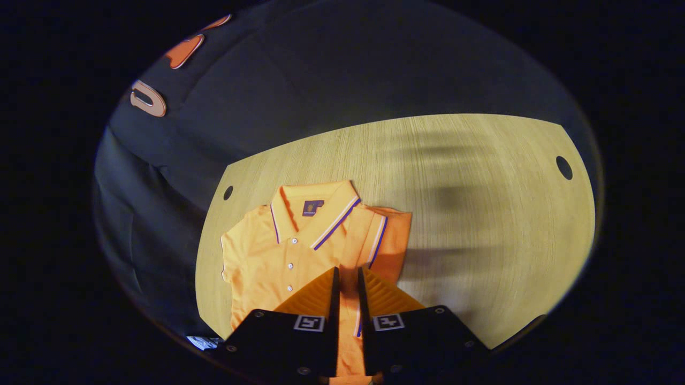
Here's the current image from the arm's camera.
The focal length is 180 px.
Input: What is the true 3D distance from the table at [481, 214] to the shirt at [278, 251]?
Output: ~29.3 cm
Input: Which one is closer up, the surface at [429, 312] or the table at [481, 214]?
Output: the surface at [429, 312]
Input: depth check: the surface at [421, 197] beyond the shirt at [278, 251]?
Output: no
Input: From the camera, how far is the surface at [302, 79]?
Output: ~20.3 cm
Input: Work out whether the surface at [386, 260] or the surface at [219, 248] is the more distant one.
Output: the surface at [219, 248]
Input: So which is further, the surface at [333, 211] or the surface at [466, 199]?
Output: the surface at [333, 211]
